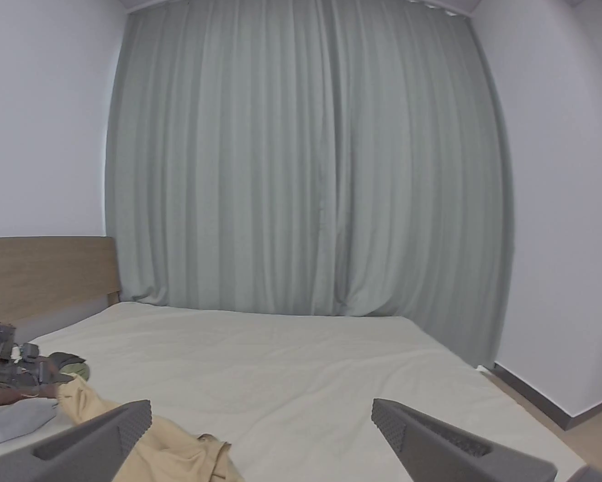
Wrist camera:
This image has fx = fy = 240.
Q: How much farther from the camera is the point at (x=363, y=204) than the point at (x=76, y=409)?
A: 1.17 m
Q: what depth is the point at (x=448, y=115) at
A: 1.44 m
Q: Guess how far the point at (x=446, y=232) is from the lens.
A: 1.43 m
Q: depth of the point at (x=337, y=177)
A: 1.41 m
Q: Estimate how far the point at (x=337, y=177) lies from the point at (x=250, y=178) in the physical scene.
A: 0.51 m
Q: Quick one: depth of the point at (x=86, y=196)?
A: 1.18 m
